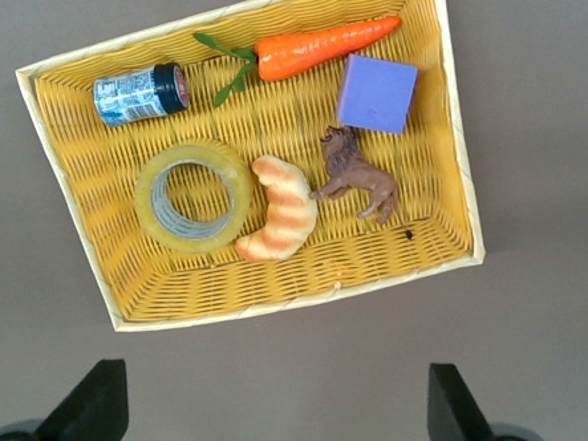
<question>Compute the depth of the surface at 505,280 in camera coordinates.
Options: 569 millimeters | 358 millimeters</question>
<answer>569 millimeters</answer>
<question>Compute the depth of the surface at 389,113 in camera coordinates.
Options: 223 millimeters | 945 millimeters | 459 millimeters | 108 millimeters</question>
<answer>459 millimeters</answer>
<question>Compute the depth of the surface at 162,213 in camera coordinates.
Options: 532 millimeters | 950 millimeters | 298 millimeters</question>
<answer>532 millimeters</answer>
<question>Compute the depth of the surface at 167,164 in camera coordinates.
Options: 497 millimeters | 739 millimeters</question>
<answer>497 millimeters</answer>
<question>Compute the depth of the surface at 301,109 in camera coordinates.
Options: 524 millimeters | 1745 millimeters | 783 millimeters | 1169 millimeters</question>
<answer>524 millimeters</answer>
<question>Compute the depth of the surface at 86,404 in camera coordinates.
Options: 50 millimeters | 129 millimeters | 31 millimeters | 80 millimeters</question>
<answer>129 millimeters</answer>
